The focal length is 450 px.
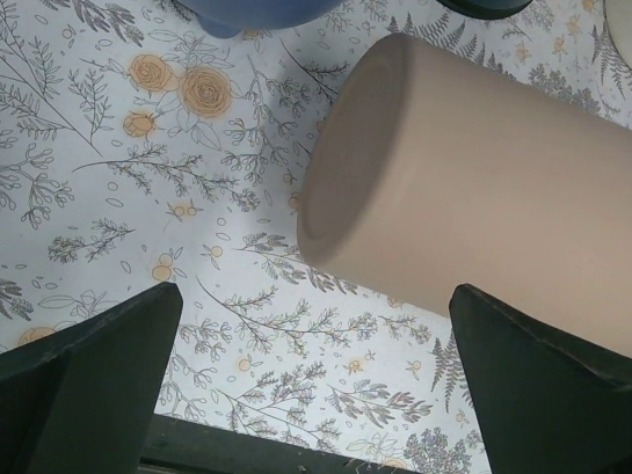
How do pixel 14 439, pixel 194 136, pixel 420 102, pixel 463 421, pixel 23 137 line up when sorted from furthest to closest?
pixel 463 421
pixel 194 136
pixel 23 137
pixel 420 102
pixel 14 439

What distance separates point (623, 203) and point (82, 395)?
254mm

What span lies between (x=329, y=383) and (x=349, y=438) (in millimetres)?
53

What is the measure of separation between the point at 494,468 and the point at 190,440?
279 mm

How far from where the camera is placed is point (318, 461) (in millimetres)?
380

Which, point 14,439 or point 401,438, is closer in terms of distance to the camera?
point 14,439

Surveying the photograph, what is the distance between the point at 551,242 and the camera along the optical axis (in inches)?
8.86

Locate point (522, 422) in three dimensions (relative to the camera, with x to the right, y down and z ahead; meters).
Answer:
(0.046, 0.041, 0.098)

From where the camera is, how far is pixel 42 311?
29.5cm

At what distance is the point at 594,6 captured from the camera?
1.717 ft

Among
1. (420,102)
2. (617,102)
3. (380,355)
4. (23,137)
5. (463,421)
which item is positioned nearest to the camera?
(420,102)

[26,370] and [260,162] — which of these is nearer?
[26,370]

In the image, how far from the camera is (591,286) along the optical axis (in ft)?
0.757

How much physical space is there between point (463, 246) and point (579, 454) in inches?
6.17

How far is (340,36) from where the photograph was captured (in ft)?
1.274

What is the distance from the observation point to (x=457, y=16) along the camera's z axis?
440 mm

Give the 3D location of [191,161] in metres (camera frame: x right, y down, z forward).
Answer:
(-0.092, -0.056, 0.336)

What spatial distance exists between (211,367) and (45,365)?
0.268 metres

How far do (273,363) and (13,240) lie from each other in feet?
0.652

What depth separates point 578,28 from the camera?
0.510 m

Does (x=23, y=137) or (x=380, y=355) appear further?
(x=380, y=355)

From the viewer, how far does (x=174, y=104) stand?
1.090 feet

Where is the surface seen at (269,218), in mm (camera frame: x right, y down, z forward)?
(-37, -15, 358)
